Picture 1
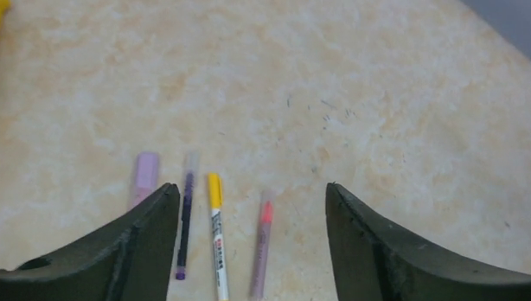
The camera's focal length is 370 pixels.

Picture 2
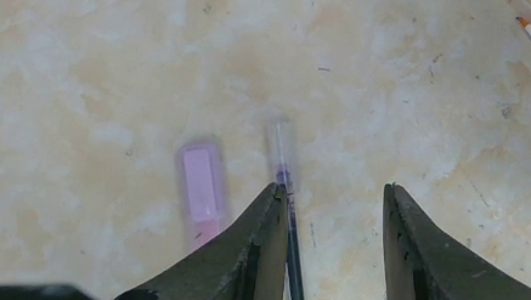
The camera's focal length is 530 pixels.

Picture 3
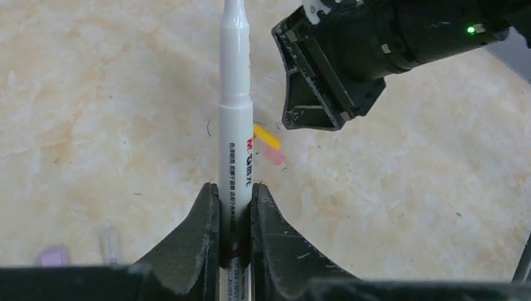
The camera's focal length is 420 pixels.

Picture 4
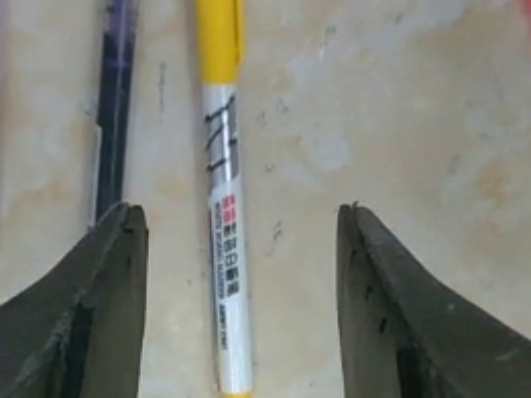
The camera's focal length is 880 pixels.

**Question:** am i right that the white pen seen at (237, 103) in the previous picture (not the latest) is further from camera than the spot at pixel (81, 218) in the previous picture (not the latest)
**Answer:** No.

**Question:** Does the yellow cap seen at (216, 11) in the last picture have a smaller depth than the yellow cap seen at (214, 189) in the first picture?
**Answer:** Yes.

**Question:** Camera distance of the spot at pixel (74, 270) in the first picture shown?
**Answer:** 6.6 cm.

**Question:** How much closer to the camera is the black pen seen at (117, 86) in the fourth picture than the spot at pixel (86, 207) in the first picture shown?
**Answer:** 12.6 cm.

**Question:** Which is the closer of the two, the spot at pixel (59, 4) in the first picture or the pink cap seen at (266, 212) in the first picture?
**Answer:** The pink cap seen at (266, 212) in the first picture.

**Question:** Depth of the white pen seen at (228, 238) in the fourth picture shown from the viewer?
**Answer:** 26.4 cm.

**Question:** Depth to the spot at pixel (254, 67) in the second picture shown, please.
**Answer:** 33.0 cm.

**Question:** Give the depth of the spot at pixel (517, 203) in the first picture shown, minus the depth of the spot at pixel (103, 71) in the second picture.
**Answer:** 14.5 cm.

